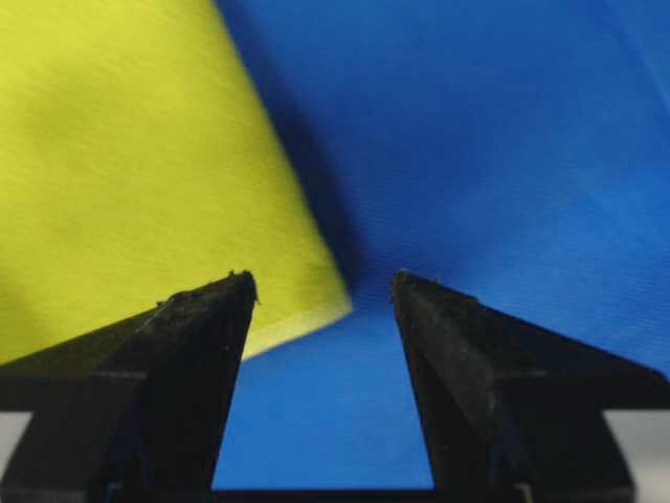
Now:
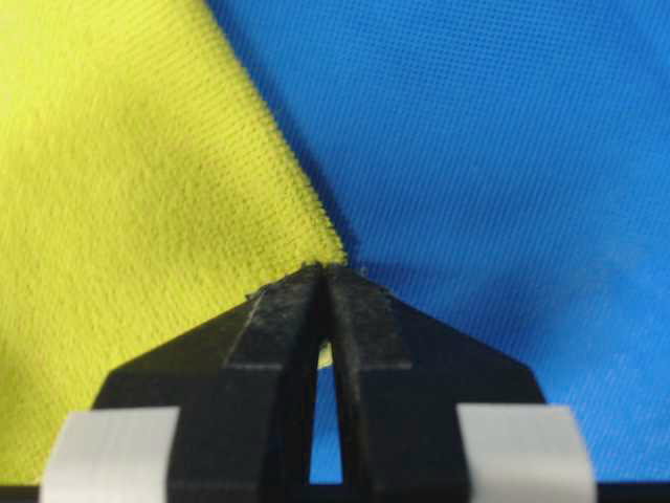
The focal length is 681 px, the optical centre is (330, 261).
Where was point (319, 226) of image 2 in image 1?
moved
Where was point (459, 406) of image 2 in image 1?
on the gripper
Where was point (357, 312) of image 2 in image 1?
on the gripper
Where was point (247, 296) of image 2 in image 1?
moved
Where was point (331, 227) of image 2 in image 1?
moved
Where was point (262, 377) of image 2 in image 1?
on the gripper
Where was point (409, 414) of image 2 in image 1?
on the gripper
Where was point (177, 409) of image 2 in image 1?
on the gripper
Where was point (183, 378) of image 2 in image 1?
on the gripper
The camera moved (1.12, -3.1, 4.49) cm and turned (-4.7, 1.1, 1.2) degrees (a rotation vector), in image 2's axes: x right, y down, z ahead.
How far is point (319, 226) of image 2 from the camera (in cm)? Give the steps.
Match in image 1: it moved, so can't triangulate
Depth by eye ≈ 15.4 cm
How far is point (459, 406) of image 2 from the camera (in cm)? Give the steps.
Match in image 1: it moves with the camera, so can't triangulate
Depth by eye ≈ 8.0 cm
